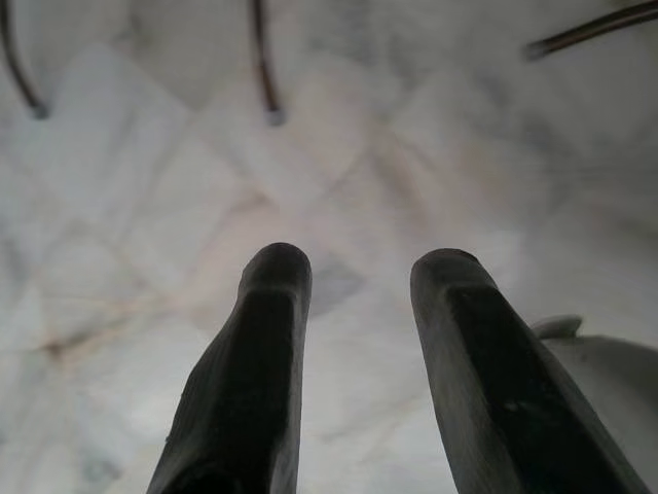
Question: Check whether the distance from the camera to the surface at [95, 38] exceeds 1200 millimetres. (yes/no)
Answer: No

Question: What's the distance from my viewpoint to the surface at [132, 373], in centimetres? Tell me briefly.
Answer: Measured from the camera, the surface at [132, 373] is 73.2 centimetres away.

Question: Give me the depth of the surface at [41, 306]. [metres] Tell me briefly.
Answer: The surface at [41, 306] lies at roughly 0.774 metres from the camera.

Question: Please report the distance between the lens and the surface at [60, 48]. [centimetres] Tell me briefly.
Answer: The surface at [60, 48] lies at roughly 78.4 centimetres from the camera.

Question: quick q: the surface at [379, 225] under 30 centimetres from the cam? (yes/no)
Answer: No

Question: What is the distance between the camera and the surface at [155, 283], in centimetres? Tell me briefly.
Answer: The distance between the lens and the surface at [155, 283] is 72.5 centimetres.

